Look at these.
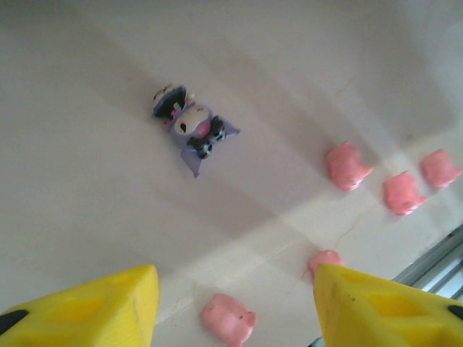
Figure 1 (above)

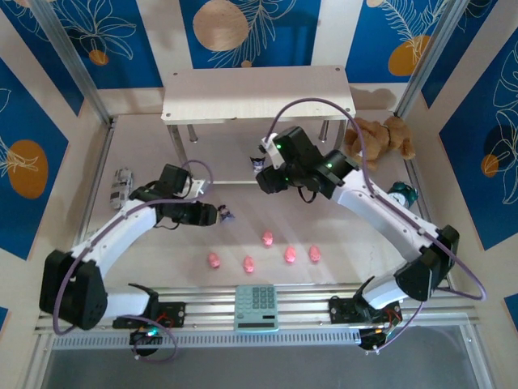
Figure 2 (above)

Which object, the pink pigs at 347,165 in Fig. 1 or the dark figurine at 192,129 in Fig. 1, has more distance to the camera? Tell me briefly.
That would be the pink pigs.
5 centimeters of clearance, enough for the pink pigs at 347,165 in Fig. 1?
Yes
